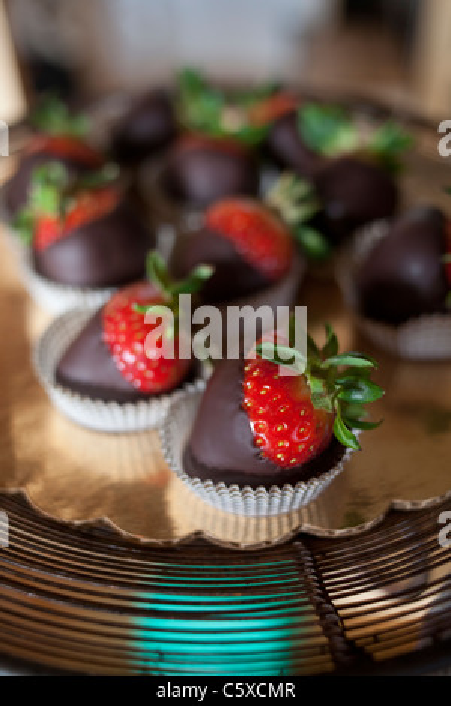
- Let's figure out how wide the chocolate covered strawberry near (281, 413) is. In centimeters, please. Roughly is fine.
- The estimated width of the chocolate covered strawberry near (281, 413) is 3cm.
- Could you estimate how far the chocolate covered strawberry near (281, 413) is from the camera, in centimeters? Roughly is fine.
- From the lens, the chocolate covered strawberry near (281, 413) is about 25cm away.
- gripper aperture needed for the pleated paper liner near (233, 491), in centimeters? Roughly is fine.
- Width-wise, the pleated paper liner near (233, 491) comes in at 4cm.
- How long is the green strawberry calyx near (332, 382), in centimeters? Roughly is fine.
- Physically, the green strawberry calyx near (332, 382) is about 3cm in length.
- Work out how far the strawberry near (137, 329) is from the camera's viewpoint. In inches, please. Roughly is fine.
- From the viewpoint of this photo, the strawberry near (137, 329) is 11in away.
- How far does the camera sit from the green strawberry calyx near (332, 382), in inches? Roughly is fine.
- From the viewpoint of this photo, the green strawberry calyx near (332, 382) is 10in away.
